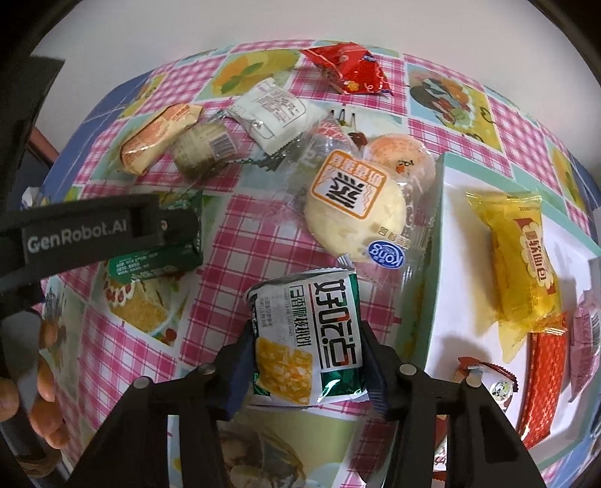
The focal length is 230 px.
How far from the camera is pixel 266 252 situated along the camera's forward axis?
0.470 feet

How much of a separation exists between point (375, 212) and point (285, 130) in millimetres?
118

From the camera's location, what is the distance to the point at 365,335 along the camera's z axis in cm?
9.9

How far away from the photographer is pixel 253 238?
147 millimetres

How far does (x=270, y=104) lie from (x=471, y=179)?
0.569 feet

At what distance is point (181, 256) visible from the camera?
126mm

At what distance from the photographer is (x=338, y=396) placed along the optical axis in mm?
93

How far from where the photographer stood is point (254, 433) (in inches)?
4.39

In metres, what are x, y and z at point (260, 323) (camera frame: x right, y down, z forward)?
(-0.020, 0.027, 0.102)

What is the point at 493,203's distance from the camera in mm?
111

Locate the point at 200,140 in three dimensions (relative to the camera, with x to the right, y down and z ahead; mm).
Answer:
(-83, -99, 152)

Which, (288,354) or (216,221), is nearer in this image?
(288,354)

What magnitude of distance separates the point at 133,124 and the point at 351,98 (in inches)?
11.40

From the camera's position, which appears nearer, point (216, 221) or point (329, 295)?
point (329, 295)

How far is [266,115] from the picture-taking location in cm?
15.9

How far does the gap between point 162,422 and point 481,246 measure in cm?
20.4

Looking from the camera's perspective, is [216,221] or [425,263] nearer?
[425,263]

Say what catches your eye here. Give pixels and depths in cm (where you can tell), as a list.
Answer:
- red packet (541, 379)
- yellow packet (523, 259)
- white tray (447, 240): 13.3 cm
